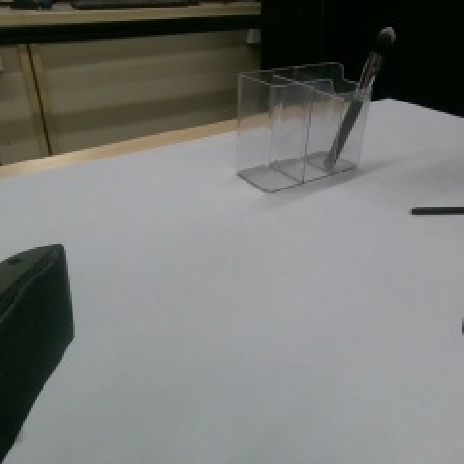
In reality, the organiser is 13.1 cm wide.
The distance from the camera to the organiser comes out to 39.0 cm.
